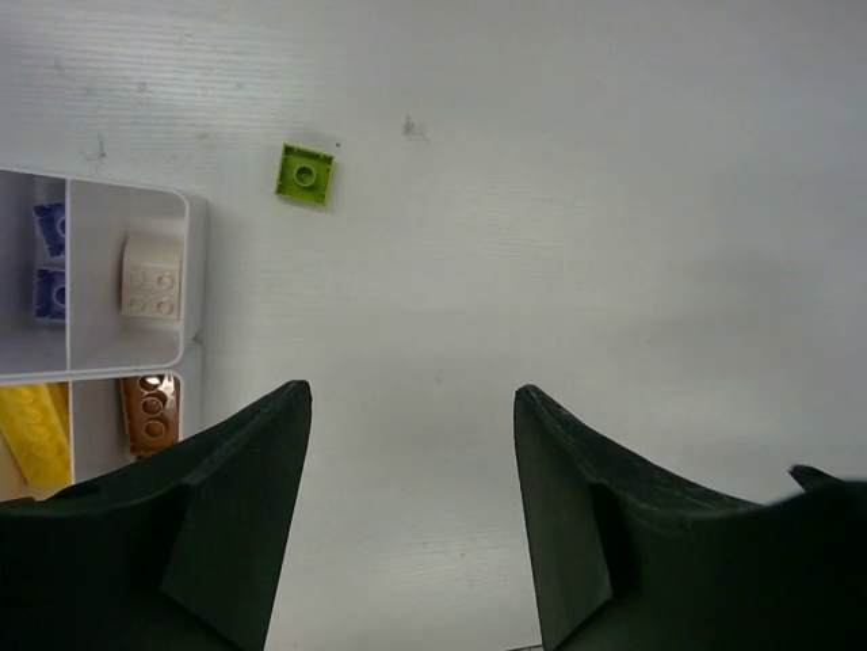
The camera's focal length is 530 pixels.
To put the yellow brick near <34, 414> where the green brick near <305, 168> is, should it go right or left in the photo? right
In this gripper camera view, is the green brick near <305, 168> narrow enough to fit between fingers that open to 2 centimetres? True or false? false
Relative to the photo, should the green brick near <305, 168> be pushed down or up so it arrives at the yellow brick near <34, 414>? down
